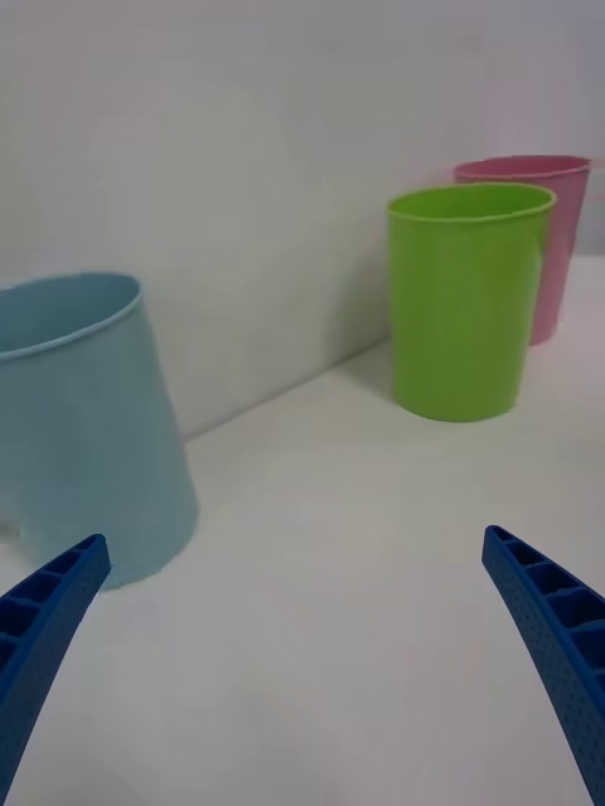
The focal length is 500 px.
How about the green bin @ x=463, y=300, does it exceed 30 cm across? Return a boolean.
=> False
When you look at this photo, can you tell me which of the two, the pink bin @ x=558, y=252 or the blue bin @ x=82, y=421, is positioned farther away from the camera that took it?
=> The pink bin.
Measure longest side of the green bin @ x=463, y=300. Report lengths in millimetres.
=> 271 mm.
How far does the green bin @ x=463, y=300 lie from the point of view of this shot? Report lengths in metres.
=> 0.481 m.
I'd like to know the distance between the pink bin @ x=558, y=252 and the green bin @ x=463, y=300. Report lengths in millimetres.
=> 234 mm.
